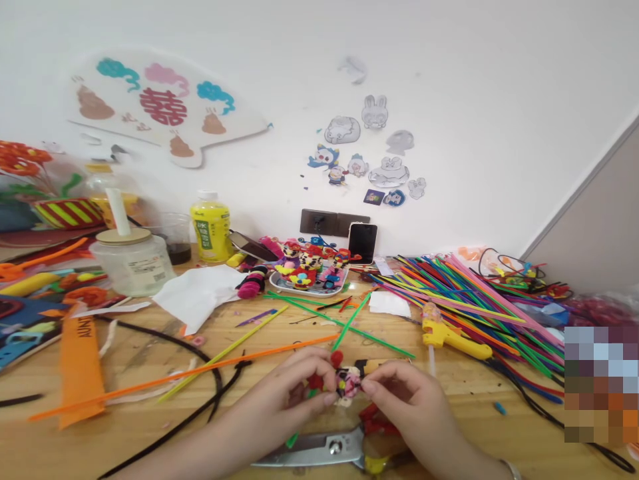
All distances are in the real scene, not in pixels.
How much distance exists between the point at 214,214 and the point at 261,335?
304 millimetres

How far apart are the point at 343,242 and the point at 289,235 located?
0.459 feet

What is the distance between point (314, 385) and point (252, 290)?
0.711ft

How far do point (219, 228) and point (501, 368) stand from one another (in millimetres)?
598

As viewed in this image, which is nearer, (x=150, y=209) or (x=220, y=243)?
(x=220, y=243)

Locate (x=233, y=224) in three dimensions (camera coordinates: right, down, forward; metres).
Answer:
(-0.201, -0.053, 0.588)

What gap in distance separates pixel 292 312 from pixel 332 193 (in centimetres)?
34.1

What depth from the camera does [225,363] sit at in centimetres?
30.5

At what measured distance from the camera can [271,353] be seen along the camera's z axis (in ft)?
1.037

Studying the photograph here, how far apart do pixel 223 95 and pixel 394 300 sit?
1.937 ft

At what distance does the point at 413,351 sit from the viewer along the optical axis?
12.26 inches

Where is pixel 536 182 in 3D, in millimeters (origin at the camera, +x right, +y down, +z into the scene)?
(530, -190, 413)

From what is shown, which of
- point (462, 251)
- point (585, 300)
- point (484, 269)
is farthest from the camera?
point (462, 251)

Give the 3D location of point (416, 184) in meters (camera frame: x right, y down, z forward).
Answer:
(0.231, -0.177, 0.469)

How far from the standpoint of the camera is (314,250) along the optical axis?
0.398 meters

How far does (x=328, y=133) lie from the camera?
43.2 centimetres

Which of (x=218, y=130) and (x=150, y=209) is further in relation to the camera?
(x=150, y=209)

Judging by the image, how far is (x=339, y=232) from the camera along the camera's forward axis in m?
0.559

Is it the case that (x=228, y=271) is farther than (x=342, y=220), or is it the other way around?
(x=342, y=220)

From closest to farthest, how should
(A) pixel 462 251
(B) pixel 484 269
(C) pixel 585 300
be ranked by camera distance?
1. (C) pixel 585 300
2. (B) pixel 484 269
3. (A) pixel 462 251

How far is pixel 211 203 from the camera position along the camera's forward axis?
1.585 ft

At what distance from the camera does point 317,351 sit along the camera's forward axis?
0.818 ft

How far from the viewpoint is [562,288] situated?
0.389 m
